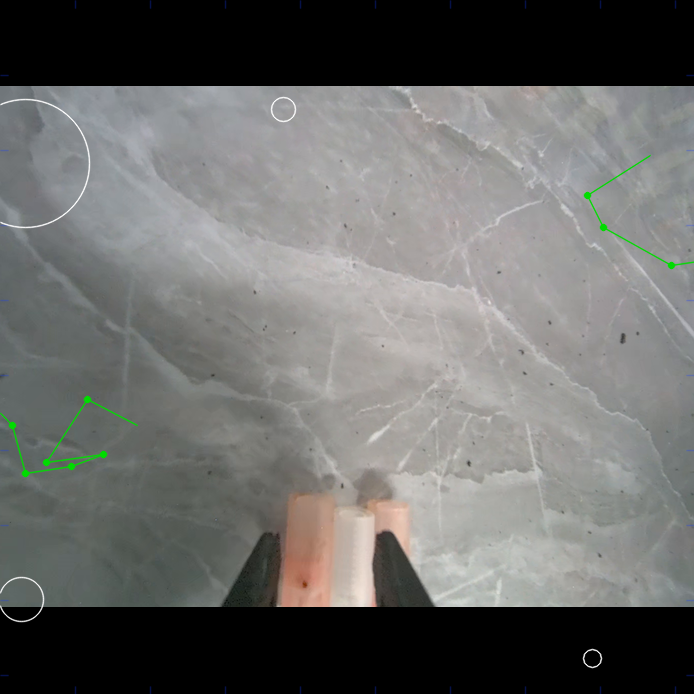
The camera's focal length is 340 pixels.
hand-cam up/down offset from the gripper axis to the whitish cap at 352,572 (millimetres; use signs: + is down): 18
